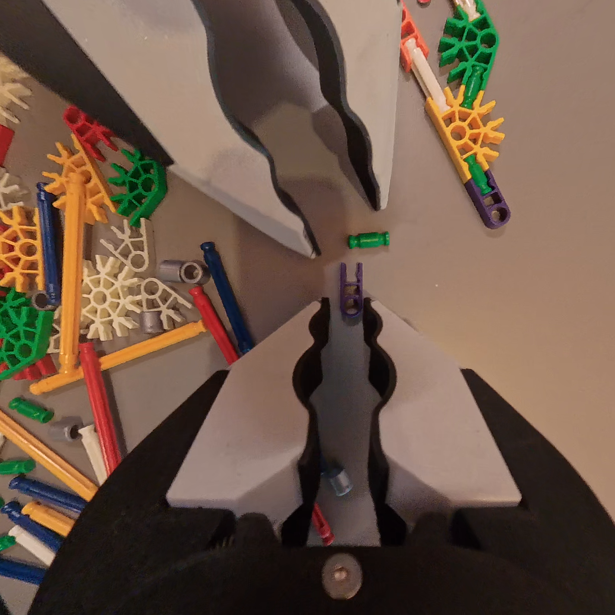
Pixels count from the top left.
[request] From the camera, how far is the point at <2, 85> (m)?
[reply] The point at <2, 85> sits about 0.177 metres away.
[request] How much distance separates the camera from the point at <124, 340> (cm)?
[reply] Somewhere near 17.2 centimetres.
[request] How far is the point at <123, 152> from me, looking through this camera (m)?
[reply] It's 0.165 metres away.
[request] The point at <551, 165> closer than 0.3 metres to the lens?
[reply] Yes.
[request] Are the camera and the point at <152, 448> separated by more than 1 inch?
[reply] Yes.
